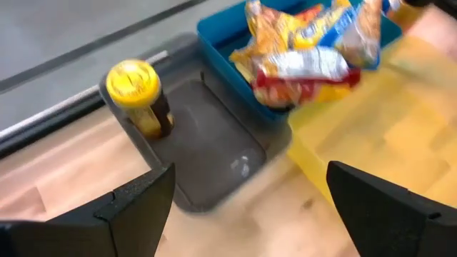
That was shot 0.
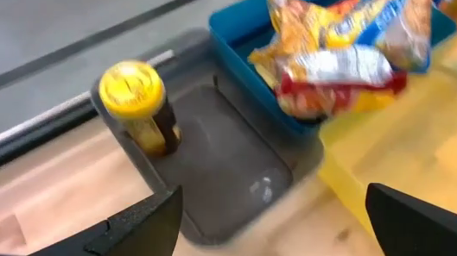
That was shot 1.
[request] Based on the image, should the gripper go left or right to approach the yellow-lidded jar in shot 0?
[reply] Left
